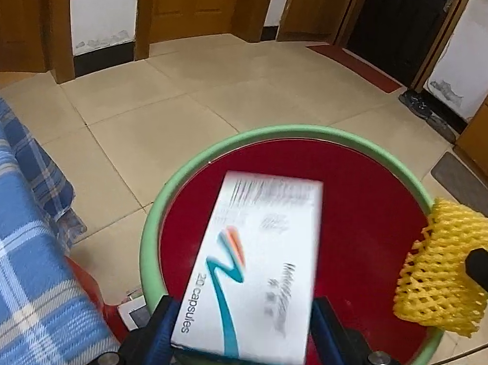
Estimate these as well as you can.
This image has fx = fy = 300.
Planning a pinch grasp on the white medicine box: how wide is it? (Unit: m) Digits only.
=> 0.047
Tell me the distance from the viewpoint to the white medicine box. (Unit: m) Digits only.
=> 0.112
